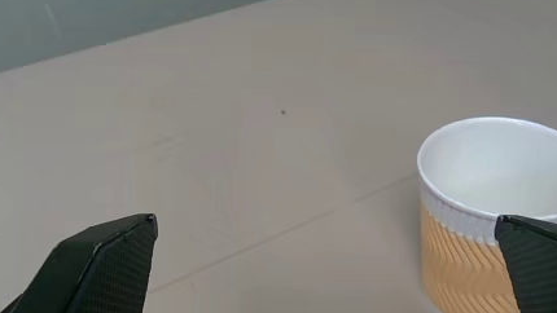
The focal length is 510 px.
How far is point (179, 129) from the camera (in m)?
0.451
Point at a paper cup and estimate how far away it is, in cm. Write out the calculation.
Pixel: (486, 167)
Edges: (428, 296), (540, 125)
Apparent size = √((540 − 428)² + (296 − 125)²) = 204 px
Actual size ≈ 10.2 cm
Distance = focal length × actual size ÷ apparent size = 510 × 10.2 ÷ 204 = 25.5 cm
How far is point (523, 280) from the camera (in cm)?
9.4
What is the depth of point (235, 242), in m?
0.330
